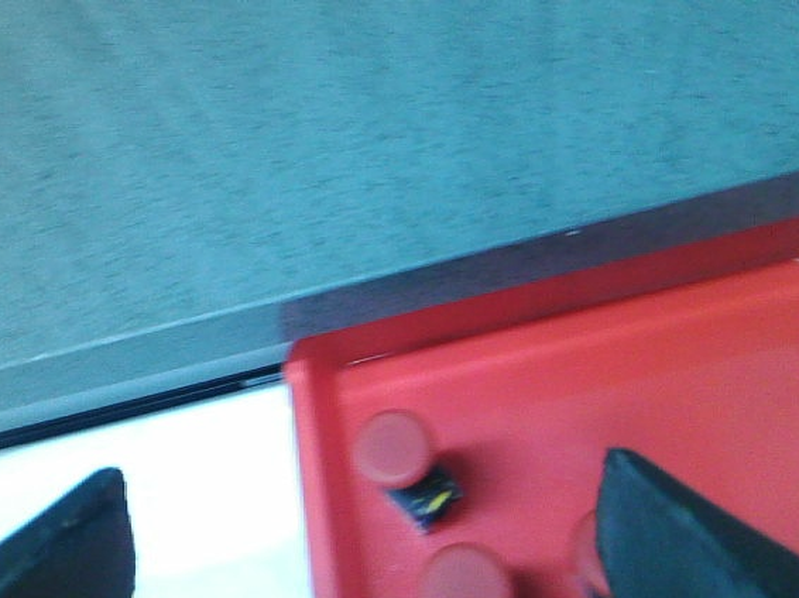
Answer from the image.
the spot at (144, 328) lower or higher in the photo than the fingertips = Higher.
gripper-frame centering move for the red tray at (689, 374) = Right by 17.7 cm; down by 9.0 cm.
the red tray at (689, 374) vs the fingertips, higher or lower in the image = Higher.
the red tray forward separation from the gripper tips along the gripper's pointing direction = 25.1 cm.
